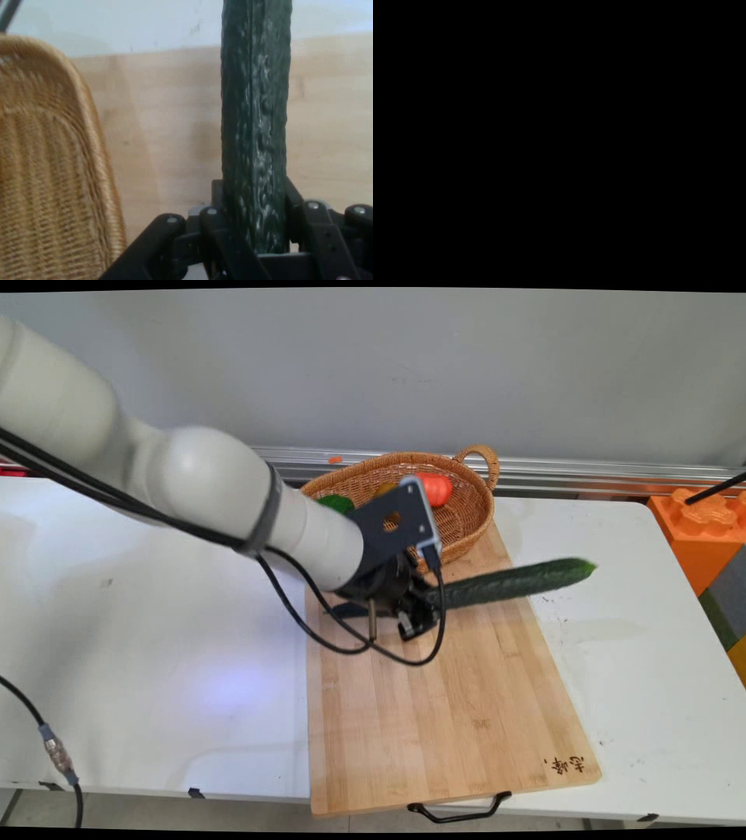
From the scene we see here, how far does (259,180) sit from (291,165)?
0.557 ft

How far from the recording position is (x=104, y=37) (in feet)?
1.344

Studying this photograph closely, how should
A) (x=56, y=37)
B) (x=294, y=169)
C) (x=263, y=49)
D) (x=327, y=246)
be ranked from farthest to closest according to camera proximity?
(x=56, y=37), (x=294, y=169), (x=263, y=49), (x=327, y=246)

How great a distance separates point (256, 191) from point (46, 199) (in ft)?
0.800

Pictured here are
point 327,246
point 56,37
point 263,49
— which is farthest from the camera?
point 56,37

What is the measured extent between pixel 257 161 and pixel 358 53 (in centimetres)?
23.6

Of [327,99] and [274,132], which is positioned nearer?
[274,132]

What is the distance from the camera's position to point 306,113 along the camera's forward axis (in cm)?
31.8

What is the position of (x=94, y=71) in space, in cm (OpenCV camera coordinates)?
(-10.3, -7.6, 39.2)

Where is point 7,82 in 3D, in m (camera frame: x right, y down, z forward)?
(-0.184, -0.059, 0.365)

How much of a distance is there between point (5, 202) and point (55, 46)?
19.1cm

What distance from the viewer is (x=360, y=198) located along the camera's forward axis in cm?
28.1

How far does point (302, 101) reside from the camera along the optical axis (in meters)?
0.322

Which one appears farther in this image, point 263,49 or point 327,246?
point 263,49

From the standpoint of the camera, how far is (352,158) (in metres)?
0.294

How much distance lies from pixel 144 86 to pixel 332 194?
0.207 metres

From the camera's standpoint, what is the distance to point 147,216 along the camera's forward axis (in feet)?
1.043

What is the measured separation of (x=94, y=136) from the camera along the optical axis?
0.886ft

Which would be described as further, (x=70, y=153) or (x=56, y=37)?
(x=56, y=37)

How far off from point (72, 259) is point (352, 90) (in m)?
0.282

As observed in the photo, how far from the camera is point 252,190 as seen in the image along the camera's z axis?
0.146 metres

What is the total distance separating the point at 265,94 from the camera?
147 mm

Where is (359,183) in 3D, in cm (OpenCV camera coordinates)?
(13.8, 3.5, 28.6)
